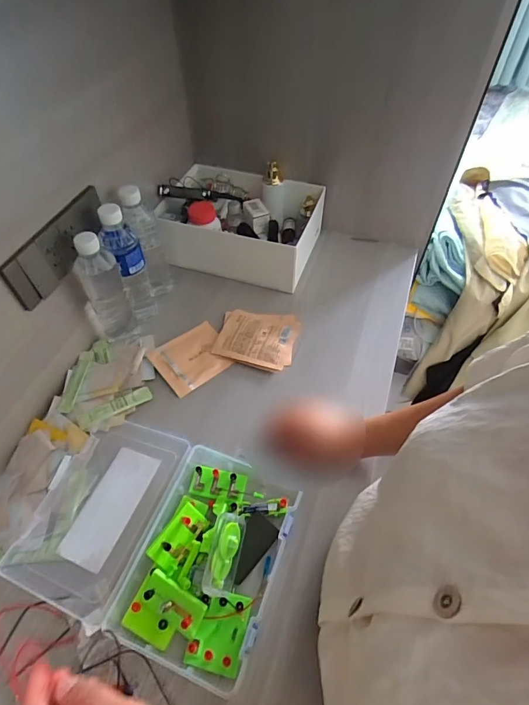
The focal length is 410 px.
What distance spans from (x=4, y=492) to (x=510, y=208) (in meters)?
1.224

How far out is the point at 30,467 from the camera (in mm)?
562

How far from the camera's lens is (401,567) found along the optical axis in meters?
0.256

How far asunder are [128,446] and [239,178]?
573 millimetres

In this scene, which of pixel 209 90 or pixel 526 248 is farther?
pixel 526 248

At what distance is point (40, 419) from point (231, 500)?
315 mm

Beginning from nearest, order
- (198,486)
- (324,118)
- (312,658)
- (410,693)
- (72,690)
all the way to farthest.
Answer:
(410,693)
(72,690)
(312,658)
(198,486)
(324,118)

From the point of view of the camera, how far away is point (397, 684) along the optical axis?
0.699ft

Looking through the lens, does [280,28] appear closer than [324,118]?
Yes

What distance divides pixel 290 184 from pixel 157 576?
69.9cm

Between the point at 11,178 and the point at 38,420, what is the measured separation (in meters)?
0.337

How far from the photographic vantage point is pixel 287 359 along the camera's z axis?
684 mm

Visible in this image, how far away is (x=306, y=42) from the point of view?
606mm

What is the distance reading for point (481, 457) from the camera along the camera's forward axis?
0.248 metres

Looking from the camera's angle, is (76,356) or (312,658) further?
(76,356)

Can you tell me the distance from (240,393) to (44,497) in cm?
31.4

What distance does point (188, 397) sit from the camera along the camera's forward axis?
655mm

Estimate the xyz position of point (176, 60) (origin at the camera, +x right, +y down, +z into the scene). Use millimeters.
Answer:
(-159, -524, 710)

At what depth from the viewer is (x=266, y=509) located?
53.7cm

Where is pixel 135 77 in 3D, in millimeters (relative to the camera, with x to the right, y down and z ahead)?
(-228, -488, 702)

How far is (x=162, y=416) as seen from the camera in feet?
2.106

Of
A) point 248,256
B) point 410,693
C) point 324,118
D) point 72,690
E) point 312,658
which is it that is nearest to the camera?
point 410,693

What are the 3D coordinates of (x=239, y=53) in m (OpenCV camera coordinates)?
(-0.042, -0.489, 0.650)
